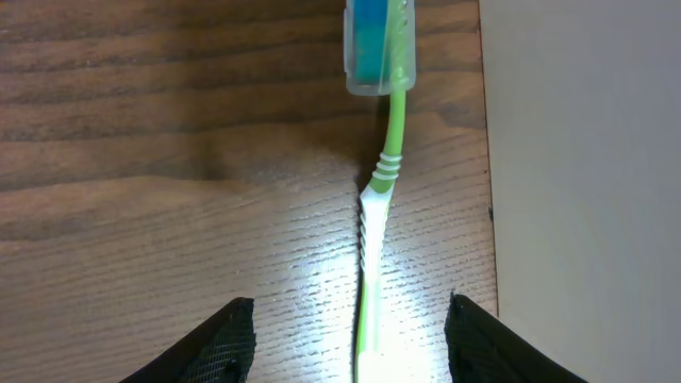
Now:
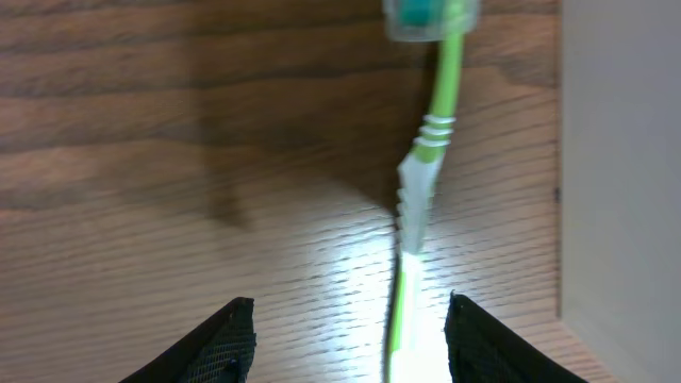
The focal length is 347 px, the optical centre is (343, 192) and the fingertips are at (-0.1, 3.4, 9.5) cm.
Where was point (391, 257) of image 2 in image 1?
[355, 271]
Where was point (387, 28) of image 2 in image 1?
[346, 84]
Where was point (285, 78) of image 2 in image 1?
[262, 123]
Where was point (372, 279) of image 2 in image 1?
[340, 291]
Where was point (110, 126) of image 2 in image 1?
[107, 164]
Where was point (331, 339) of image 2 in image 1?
[306, 345]
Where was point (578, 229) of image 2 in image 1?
[507, 242]
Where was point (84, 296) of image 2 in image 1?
[79, 317]
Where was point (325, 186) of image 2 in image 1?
[297, 212]
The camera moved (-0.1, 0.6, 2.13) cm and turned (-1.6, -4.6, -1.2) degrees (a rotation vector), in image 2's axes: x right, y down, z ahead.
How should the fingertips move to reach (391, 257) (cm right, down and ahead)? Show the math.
Same point in image 1: (355, 271)
Lens distortion: small
With the camera's turn undone = (355, 271) rotated by (1.6, 4.6, 1.2) degrees = (381, 262)
Parallax in x = 381 - 391 = -10 px
Pixels from centre = 381 - 343 = 38 px
Depth = (focal length · move right - pixels from centre · move ahead) / parallax = (347 · (-0.1) - 38 · 2.13) / (-10) = (-34.7 - 80.94) / (-10) = -115.64 / (-10) = 11.6 cm
Right of the camera = (x - centre x) · depth / focal length = (391 - 343) · 11.6 / 347 = 1.6 cm
Down from the camera = (y - centre y) · depth / focal length = (257 - 192) · 11.6 / 347 = 2.2 cm
Offset = (right, down, depth) - fingertips = (1.6, 2.2, 11.6) - (-0.1, 3.4, 9.5) = (1.7, -1.2, 2.1) cm
Between the fingers? no
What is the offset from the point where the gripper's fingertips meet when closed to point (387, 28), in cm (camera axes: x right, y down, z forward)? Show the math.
Same point in image 1: (346, 84)
Lens distortion: small
With the camera's turn undone = (346, 84) rotated by (1.6, 4.6, 1.2) degrees = (376, 73)
Parallax in y = 73 - 28 = 45 px
Pixels from centre = 73 - 192 = -119 px
Depth = (focal length · move down - pixels from centre · move ahead) / parallax = (347 · 0.6 - (-119) · 2.13) / 45 = (208.2 - (-253.47)) / 45 = 461.67 / 45 = 10.3 cm
Right of the camera = (x - centre x) · depth / focal length = (387 - 343) · 10.3 / 347 = 1.3 cm
Down from the camera = (y - centre y) · depth / focal length = (28 - 192) · 10.3 / 347 = -4.9 cm
Offset = (right, down, depth) - fingertips = (1.3, -4.9, 10.3) - (-0.1, 3.4, 9.5) = (1.4, -8.3, 0.8) cm
Between the fingers? no
